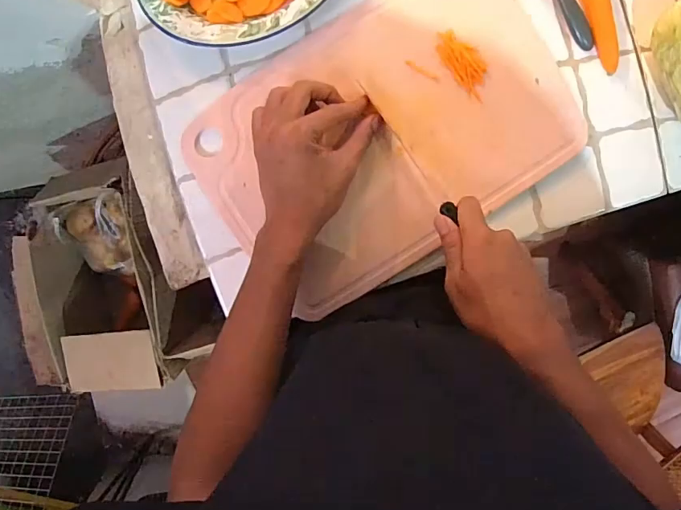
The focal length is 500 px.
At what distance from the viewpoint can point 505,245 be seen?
390mm

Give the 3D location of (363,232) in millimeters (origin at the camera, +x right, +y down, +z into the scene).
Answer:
(22, -21, 468)

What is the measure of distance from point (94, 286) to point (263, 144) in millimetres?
652

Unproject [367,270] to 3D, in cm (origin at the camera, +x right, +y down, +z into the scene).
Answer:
(2.6, 1.5, 47.4)

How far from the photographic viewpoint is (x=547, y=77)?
43.3cm

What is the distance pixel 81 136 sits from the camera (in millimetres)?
911

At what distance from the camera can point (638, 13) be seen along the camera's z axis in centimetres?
43.1

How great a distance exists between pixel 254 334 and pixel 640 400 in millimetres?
1152

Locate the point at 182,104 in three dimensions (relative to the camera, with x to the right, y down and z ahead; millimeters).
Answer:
(-157, -145, 447)

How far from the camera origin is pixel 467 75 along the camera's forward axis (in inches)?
17.07

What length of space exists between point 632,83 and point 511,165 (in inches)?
6.93

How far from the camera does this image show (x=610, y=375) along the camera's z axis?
1070mm

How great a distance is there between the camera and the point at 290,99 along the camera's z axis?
0.406 meters

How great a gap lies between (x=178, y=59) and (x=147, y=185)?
126 millimetres

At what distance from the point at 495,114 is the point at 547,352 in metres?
0.231

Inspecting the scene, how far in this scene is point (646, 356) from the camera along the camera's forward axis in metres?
1.054

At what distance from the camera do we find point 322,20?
431 mm
